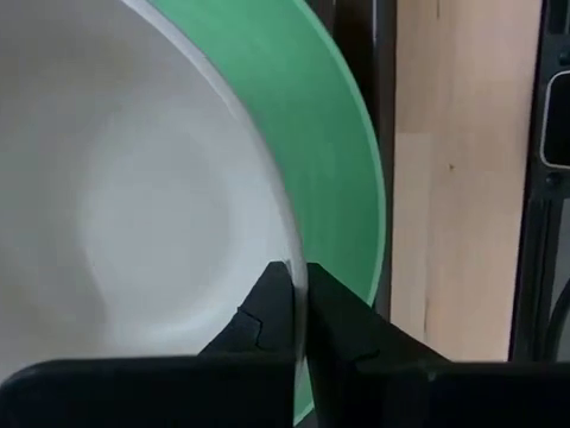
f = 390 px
1. Which of pixel (260, 58) and pixel (488, 320) is at the greater distance from the camera? Format: JSON
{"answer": "pixel (488, 320)"}
2. How far into the scene is pixel (58, 140), counting from the camera in mm? Roughly is fine. Format: JSON
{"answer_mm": 144}
3. Pixel (150, 232) or pixel (476, 62), farther from camera? Format: JSON
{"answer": "pixel (476, 62)"}
4. Measure pixel (135, 161) to pixel (476, 62), straight line. Measure in mm. Roughly is fine. Format: JSON
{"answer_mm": 166}
5. Give an estimate of the distance between pixel (69, 50) and pixel (488, 320). Measure in mm. Roughly is fine. Format: JSON
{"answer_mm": 237}
